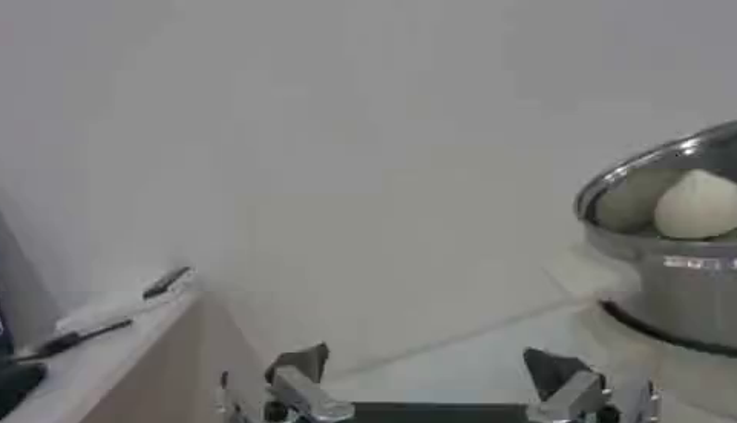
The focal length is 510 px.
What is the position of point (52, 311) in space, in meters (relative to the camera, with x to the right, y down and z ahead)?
(-0.457, 0.146, 0.757)

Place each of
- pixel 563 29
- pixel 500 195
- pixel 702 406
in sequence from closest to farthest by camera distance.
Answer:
pixel 702 406 → pixel 563 29 → pixel 500 195

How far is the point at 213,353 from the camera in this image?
76.5 centimetres

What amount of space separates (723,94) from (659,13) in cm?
13.4

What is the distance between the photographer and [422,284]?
0.716m

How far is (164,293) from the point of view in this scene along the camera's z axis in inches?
26.32

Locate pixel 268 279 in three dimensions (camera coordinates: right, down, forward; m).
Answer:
(-0.141, 0.098, 0.731)

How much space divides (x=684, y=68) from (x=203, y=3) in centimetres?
60.4

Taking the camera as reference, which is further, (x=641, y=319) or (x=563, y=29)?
(x=563, y=29)

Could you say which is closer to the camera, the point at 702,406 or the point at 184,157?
the point at 702,406

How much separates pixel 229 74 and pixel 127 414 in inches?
20.95

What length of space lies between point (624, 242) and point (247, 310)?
1.839ft

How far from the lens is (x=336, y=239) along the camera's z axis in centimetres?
71.0

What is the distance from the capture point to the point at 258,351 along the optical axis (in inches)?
30.01

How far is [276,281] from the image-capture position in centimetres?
73.1

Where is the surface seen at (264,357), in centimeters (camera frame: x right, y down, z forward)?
(-15.6, 22.1, 76.6)

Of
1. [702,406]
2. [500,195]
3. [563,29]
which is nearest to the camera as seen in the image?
[702,406]

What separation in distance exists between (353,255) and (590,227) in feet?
1.324

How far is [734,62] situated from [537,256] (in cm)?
34.3

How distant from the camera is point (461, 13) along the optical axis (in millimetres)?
622

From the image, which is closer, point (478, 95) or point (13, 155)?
point (478, 95)

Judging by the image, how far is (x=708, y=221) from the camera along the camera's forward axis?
414 mm

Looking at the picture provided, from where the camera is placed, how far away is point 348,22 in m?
0.638
